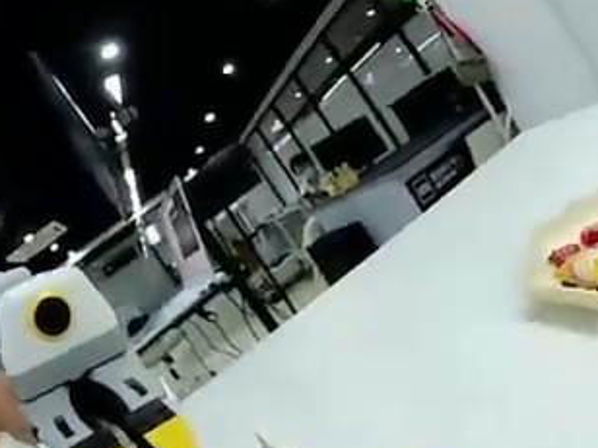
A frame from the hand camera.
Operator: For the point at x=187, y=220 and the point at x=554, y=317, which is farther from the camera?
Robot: point at x=187, y=220
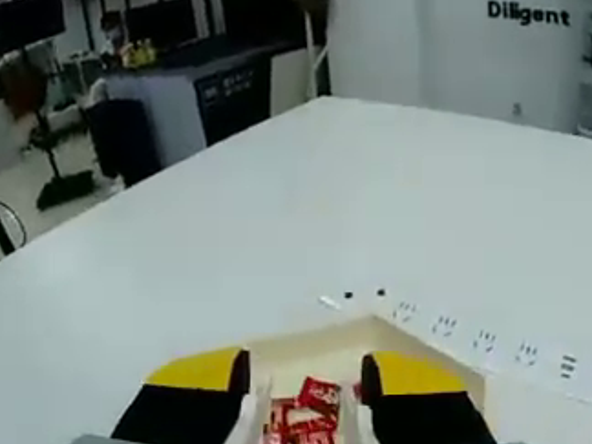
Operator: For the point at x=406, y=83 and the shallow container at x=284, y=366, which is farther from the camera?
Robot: point at x=406, y=83
